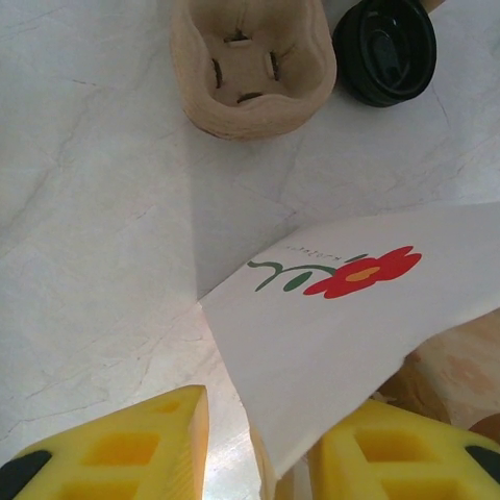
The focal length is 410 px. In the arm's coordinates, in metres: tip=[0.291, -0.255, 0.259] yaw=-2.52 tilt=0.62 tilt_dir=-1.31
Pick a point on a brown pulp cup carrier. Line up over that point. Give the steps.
Brown pulp cup carrier: at (254, 65)
Going straight down, the gripper lands at: (256, 406)
Gap right in the image ≈ 0.049 m
Gap up in the image ≈ 0.200 m
Image right, in the arm's axes = (cos(yaw), sin(yaw)) = (cos(-2.52), sin(-2.52)) = (-0.813, -0.582)
Image up, in the arm's axes = (-sin(yaw), cos(yaw)) = (0.582, -0.813)
Move = gap right × image right + gap up × image up = 0.049 × (-0.813, -0.582) + 0.200 × (0.582, -0.813) = (0.077, -0.191) m
Goal = tip + move = (0.291, -0.255) + (0.077, -0.191) = (0.368, -0.446) m
Length of the move = √(0.077² + (-0.191)²) = 0.206 m
Lined up before the move (within 0.02 m)? 0.206 ≥ 0.02, so no
